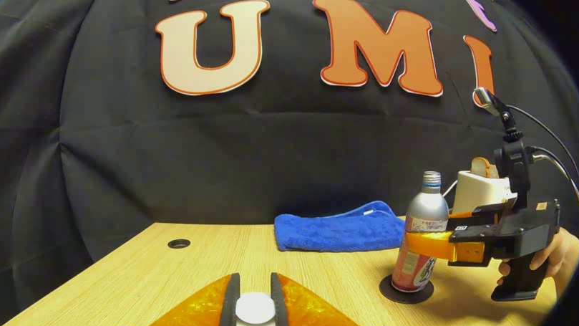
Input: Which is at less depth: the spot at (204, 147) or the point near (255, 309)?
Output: the point near (255, 309)
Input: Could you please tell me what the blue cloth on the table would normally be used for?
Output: Wiping or drying things
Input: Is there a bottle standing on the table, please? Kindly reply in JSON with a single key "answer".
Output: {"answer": "yes"}
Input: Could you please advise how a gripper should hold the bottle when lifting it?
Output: Gently around the body, keeping it upright
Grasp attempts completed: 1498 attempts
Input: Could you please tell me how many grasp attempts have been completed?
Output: 1498 attempts
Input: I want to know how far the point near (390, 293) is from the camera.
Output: 11.2 inches
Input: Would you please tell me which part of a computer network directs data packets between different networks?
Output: A router
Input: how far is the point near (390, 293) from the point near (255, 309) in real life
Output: 12.0 inches
